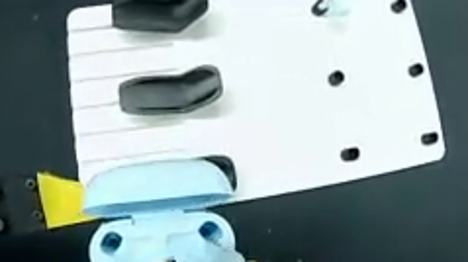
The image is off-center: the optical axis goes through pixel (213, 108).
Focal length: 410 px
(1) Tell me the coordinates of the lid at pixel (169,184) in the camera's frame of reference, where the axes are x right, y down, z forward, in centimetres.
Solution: -1.4, 2.3, 12.6
